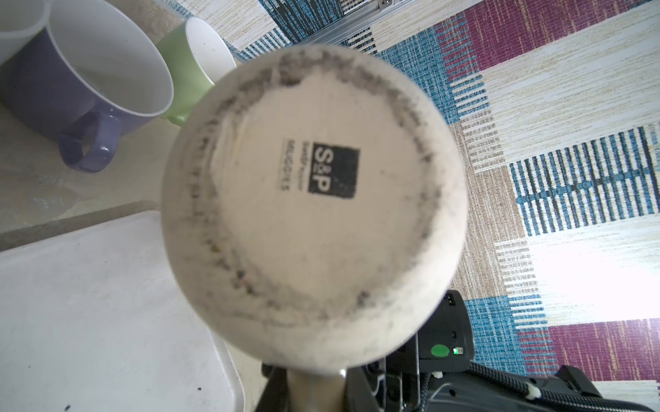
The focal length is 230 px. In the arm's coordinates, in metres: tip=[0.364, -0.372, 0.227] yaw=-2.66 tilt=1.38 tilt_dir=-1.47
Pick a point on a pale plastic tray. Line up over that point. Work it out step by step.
Pale plastic tray: pixel (106, 341)
Where the gripper would land: (53, 362)
Gap right in the picture ≈ 0.028 m
Gap up in the picture ≈ 0.017 m
Picture right, in the arm's axes = (cos(yaw), sin(yaw)) = (cos(-2.66), sin(-2.66)) = (-0.886, -0.463)
Picture up, in the arm's axes = (-sin(yaw), cos(yaw)) = (0.463, -0.886)
Move = gap right · picture right + gap up · picture up = 0.028 · (-0.886, -0.463) + 0.017 · (0.463, -0.886) = (-0.017, -0.028) m
Target = tip + move = (0.364, -0.372) + (-0.017, -0.028) = (0.347, -0.400) m
Distance to move = √((-0.017)² + (-0.028)²) = 0.033 m
Lined up before the move (within 0.02 m)? 0.033 ≥ 0.02, so no
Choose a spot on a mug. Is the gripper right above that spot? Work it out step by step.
Mug: pixel (79, 99)
Where the gripper would land: (53, 362)
Gap right in the picture ≈ -0.091 m (measured parallel to the ground, though from here the point appears right of the landing spot)
Gap up in the picture ≈ 0.133 m
Picture right, in the arm's axes = (cos(yaw), sin(yaw)) = (cos(-2.66), sin(-2.66)) = (-0.886, -0.463)
Picture up, in the arm's axes = (-sin(yaw), cos(yaw)) = (0.463, -0.886)
Move = gap right · picture right + gap up · picture up = -0.091 · (-0.886, -0.463) + 0.133 · (0.463, -0.886) = (0.142, -0.076) m
Target = tip + move = (0.364, -0.372) + (0.142, -0.076) = (0.506, -0.448) m
Distance to move = √(0.142² + (-0.076)²) = 0.161 m
Lined up (within 0.02 m)? 0.161 ≥ 0.02, so no
